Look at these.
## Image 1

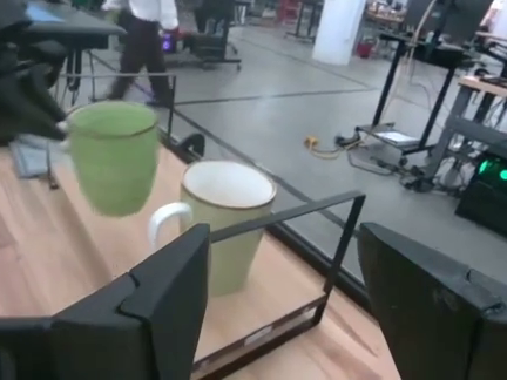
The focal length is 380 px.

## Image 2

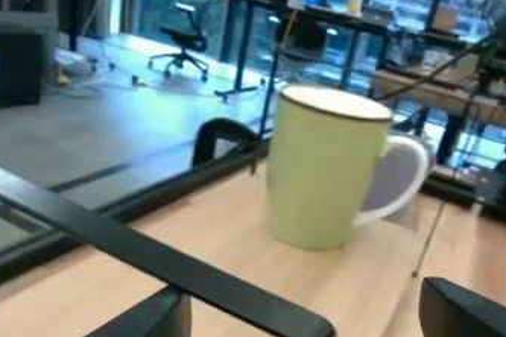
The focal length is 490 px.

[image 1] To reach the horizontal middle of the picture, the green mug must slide right.
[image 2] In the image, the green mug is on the right.
